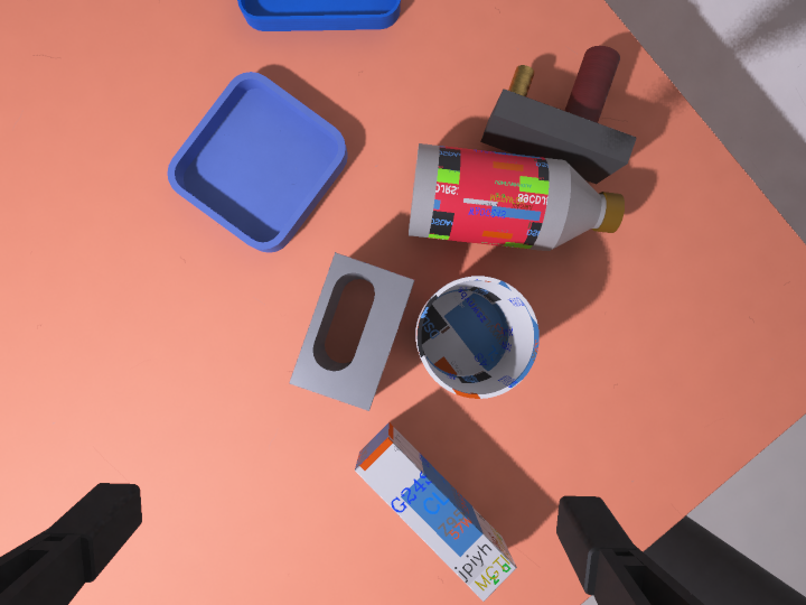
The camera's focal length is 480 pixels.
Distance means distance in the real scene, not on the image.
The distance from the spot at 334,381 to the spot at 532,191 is 19.1 centimeters.
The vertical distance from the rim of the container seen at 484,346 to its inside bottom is 7.8 centimeters.
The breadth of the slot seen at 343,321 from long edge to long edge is 3.0 centimeters.
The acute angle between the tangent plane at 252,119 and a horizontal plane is 0 deg.
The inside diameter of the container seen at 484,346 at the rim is 7.5 centimeters.
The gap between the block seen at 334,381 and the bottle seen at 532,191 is 3.3 centimeters.
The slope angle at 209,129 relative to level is 85 deg.
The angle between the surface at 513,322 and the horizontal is 87 deg.
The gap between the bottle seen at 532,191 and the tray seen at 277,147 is 5.7 centimeters.
